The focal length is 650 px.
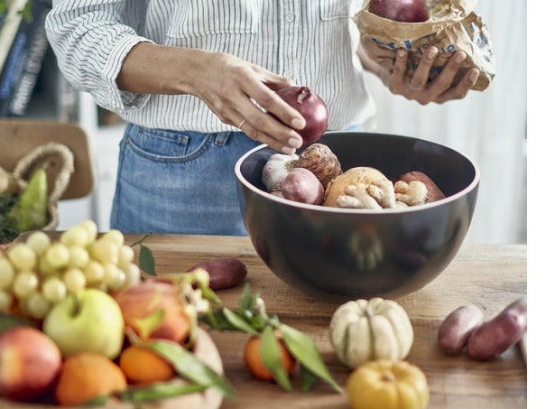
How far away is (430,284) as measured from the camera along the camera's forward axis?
942 mm

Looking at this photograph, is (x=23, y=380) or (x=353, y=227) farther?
(x=353, y=227)

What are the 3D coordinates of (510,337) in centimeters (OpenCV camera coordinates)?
(26, 15, 73)

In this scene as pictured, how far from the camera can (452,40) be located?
3.50 feet

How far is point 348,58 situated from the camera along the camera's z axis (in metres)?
1.27

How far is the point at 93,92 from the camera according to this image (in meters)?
1.15

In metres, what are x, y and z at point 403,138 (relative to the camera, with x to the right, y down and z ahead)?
(0.20, -0.10, 1.01)

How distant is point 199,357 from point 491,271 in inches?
21.2

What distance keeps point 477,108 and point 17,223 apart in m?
1.44

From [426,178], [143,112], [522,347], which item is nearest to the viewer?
[522,347]

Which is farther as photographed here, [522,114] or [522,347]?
[522,114]

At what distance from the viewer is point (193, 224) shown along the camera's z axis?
1.28 meters

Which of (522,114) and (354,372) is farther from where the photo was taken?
(522,114)

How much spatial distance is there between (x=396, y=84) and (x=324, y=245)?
532 mm

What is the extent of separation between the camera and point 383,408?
0.60 m

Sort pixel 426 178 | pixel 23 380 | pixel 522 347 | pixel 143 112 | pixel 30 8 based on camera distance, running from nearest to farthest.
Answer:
pixel 23 380
pixel 522 347
pixel 426 178
pixel 143 112
pixel 30 8

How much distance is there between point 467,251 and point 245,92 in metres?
0.46

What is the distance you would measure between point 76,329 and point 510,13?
182 centimetres

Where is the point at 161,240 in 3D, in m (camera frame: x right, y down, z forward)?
(-0.19, 0.06, 1.09)

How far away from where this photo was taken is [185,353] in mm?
604

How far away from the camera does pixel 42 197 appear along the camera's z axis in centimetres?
178

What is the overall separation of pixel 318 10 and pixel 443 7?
0.22 meters

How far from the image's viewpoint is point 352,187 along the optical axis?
2.63 feet
